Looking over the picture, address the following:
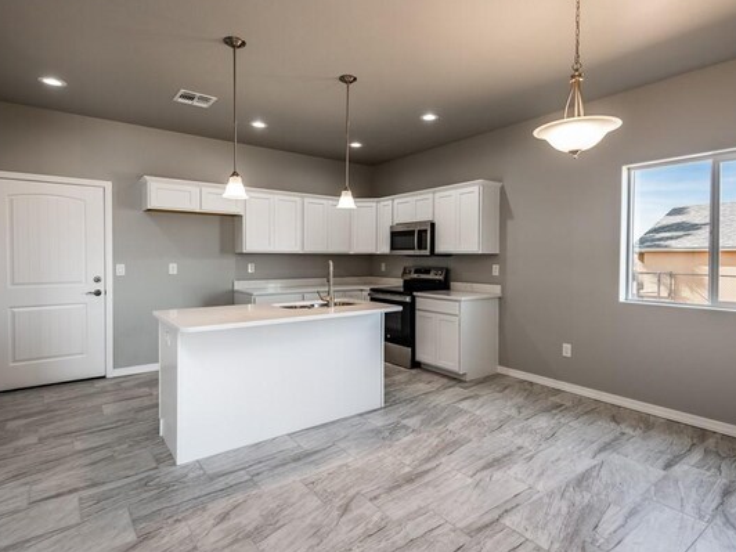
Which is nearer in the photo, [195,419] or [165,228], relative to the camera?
[195,419]

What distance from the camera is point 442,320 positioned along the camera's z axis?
4.60 meters

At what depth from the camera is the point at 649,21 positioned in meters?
2.54

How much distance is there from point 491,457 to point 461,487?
45 centimetres

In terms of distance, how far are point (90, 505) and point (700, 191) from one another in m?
4.60

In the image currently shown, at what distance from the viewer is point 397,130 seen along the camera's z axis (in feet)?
15.8

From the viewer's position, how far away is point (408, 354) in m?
4.96

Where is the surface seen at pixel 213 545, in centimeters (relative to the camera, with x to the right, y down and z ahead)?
(-70, 122, 198)

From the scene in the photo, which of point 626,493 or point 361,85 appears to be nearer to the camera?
point 626,493

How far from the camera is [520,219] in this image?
4544 mm

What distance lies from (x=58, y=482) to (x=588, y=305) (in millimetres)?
4186

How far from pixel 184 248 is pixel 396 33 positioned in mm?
3426

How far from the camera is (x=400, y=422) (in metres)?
3.39

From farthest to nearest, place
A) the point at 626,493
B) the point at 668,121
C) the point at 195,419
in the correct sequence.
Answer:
the point at 668,121, the point at 195,419, the point at 626,493

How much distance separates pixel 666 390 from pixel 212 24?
4222mm

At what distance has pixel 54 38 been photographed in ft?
9.37

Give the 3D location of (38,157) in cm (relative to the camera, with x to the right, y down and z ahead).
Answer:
(-312, -113, 420)

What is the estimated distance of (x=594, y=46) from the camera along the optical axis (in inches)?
112

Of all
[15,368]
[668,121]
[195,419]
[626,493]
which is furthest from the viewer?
[15,368]

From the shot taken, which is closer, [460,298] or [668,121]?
[668,121]

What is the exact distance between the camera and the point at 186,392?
2.75 m

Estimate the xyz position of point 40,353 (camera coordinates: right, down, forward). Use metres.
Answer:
(-3.16, 0.75, 4.28)

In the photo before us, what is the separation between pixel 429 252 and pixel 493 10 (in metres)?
2.88
